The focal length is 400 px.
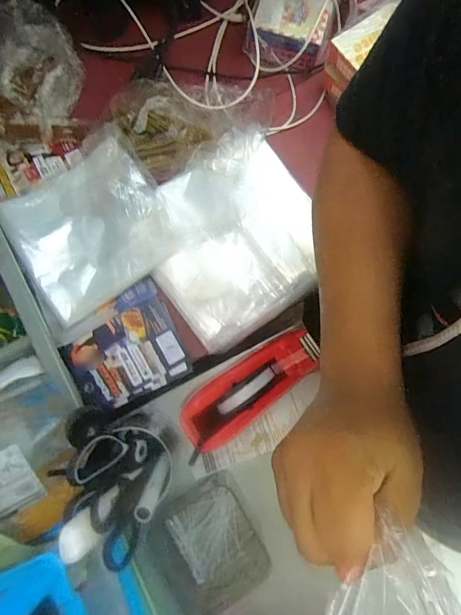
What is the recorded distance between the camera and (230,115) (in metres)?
0.584

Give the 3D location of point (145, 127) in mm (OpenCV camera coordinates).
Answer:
(-124, -265, 568)

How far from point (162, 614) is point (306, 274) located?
1.502 feet

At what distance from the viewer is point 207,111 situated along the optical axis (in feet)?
1.932

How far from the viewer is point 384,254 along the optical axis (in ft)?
0.962

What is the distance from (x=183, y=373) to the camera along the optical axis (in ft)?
1.817

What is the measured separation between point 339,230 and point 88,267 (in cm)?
38.2

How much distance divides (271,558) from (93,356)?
1.110 ft

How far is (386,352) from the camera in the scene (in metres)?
0.262

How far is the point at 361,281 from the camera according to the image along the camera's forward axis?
293 mm

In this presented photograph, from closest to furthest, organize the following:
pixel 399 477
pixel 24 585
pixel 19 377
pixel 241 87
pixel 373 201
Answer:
pixel 399 477 < pixel 373 201 < pixel 24 585 < pixel 19 377 < pixel 241 87

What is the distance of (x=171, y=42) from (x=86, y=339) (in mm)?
496

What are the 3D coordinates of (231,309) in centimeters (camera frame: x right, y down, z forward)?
(0.2, 0.1, 54.0)

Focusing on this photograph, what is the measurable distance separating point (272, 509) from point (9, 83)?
690 millimetres

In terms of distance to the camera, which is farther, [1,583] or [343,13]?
[343,13]

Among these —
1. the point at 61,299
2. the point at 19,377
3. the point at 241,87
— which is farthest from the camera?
the point at 241,87

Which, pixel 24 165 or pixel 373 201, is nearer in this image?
pixel 373 201

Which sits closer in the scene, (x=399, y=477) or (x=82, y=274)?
(x=399, y=477)

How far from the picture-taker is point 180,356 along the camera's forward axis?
556 millimetres

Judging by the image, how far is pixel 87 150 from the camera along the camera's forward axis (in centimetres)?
57.9

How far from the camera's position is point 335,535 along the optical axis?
0.193 metres

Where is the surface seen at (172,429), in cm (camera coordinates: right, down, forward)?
(-7.7, 16.1, 55.3)

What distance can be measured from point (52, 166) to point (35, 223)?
95 millimetres
